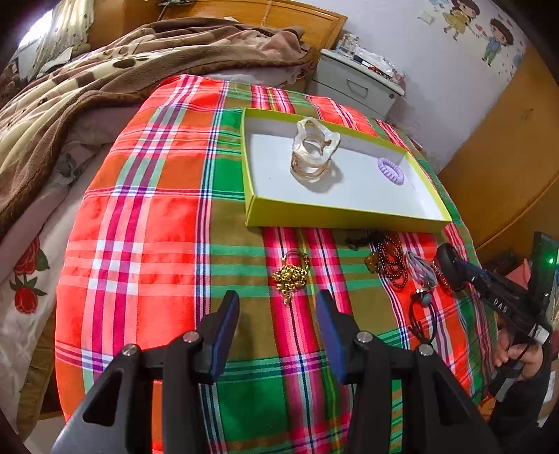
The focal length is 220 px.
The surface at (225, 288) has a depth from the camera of 0.143 metres.
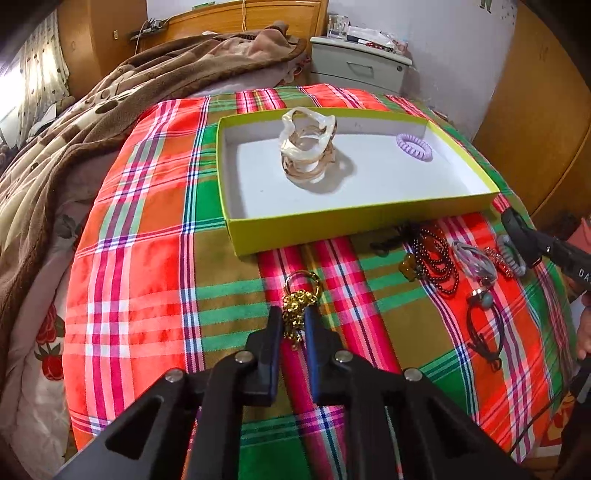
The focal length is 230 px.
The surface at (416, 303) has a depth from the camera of 0.136 metres.
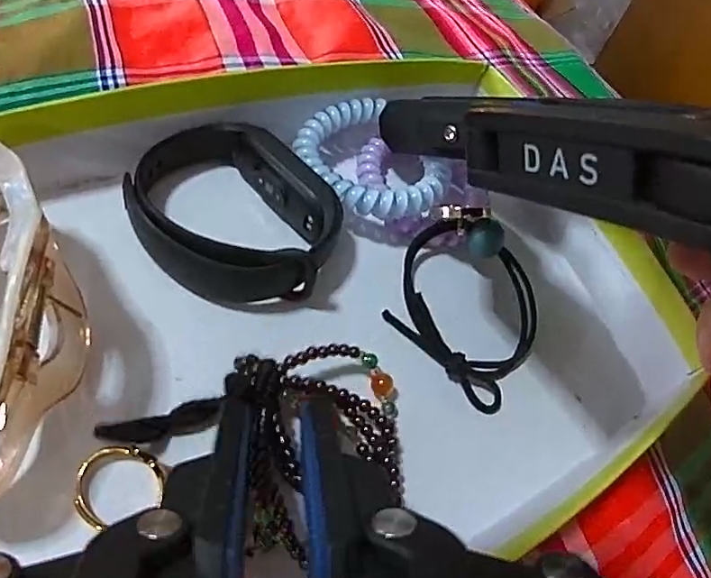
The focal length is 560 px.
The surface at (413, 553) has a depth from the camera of 0.074 metres.
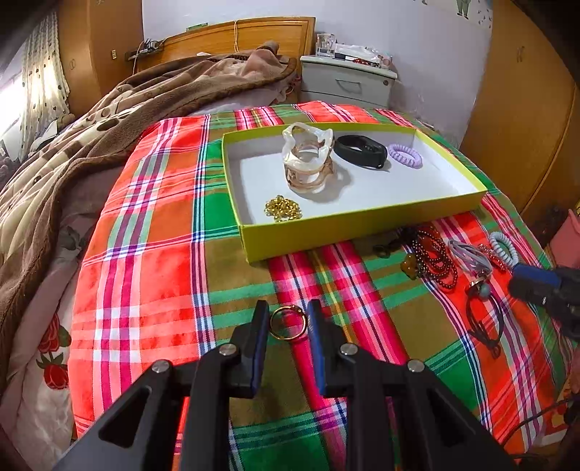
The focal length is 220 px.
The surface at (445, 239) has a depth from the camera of 0.174 metres.
